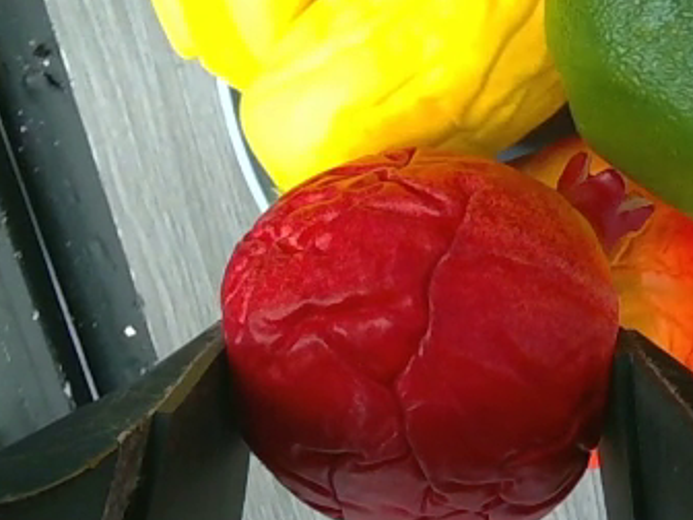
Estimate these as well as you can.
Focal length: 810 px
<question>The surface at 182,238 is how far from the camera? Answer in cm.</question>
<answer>27.5 centimetres</answer>
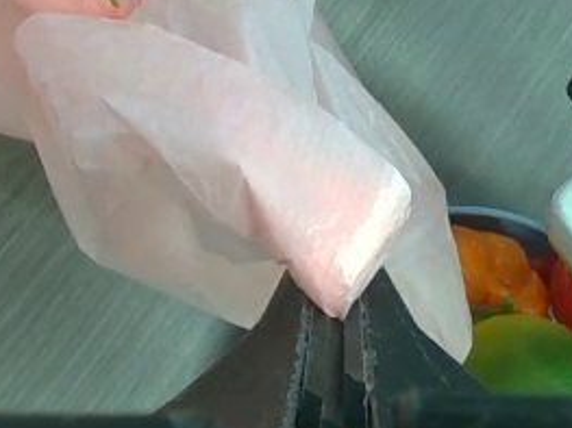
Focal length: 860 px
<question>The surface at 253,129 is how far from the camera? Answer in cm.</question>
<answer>13.7 centimetres</answer>
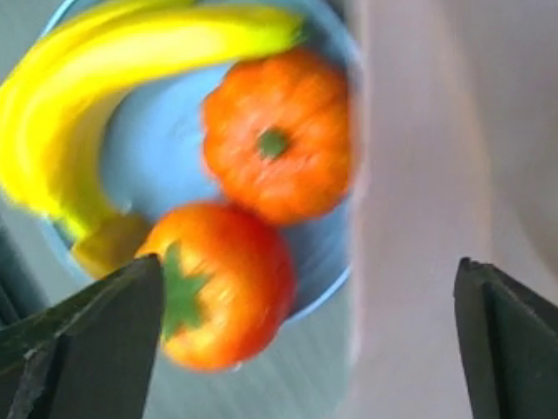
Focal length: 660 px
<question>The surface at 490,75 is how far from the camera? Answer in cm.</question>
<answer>30.4 centimetres</answer>
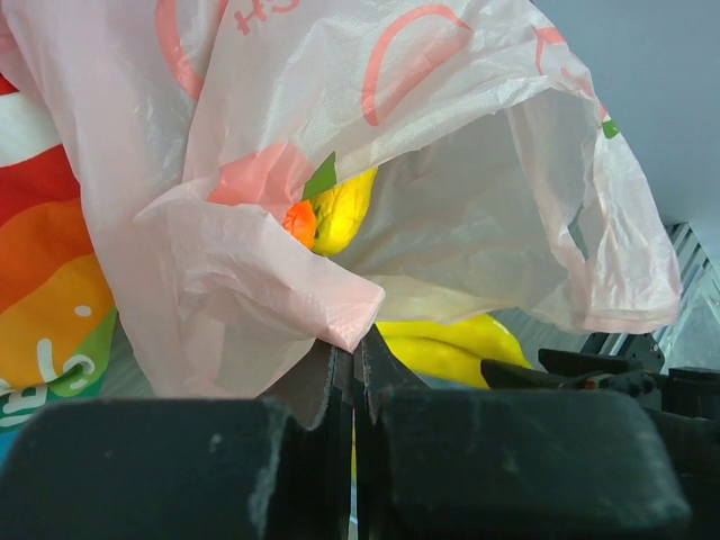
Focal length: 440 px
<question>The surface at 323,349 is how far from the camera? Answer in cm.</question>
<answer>11.3 centimetres</answer>
